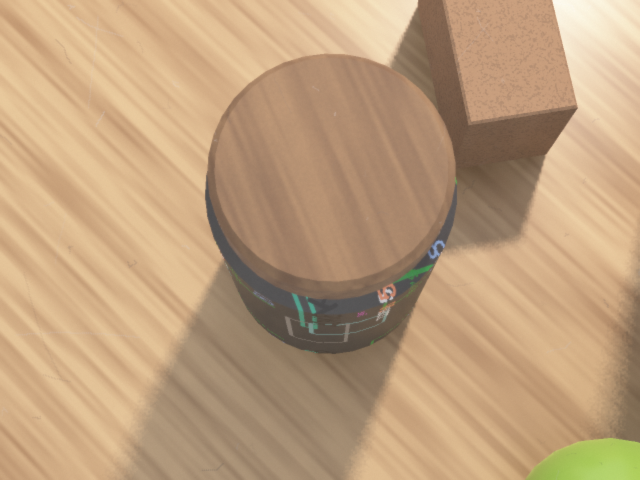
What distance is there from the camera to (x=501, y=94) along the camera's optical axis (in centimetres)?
31.2

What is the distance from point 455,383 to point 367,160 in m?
0.120

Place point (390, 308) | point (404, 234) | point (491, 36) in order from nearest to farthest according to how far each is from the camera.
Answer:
point (404, 234) < point (390, 308) < point (491, 36)

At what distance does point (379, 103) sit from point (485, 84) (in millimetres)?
75

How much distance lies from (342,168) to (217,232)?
1.51 inches

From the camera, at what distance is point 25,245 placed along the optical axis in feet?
1.148

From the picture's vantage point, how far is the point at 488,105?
311mm

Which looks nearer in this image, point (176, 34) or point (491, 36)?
point (491, 36)

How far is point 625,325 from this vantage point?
342 mm

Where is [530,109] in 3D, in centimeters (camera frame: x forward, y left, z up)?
(31.0, -6.4, 4.0)

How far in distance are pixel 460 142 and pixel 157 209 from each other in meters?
0.107

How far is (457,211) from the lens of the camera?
0.352 metres

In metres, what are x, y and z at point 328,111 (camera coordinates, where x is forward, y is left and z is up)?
(0.248, -0.002, 0.031)

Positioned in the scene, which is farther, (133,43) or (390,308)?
(133,43)

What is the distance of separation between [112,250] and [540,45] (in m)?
0.158

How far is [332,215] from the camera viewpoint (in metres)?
0.241

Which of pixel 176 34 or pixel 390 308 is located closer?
pixel 390 308

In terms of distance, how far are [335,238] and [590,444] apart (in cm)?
11.2

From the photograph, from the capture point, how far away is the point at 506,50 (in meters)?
0.315

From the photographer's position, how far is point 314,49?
36.6 cm

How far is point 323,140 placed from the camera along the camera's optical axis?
0.246m

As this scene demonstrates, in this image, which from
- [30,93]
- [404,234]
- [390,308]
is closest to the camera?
[404,234]

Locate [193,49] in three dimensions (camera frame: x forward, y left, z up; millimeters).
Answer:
(366, 46, 69)
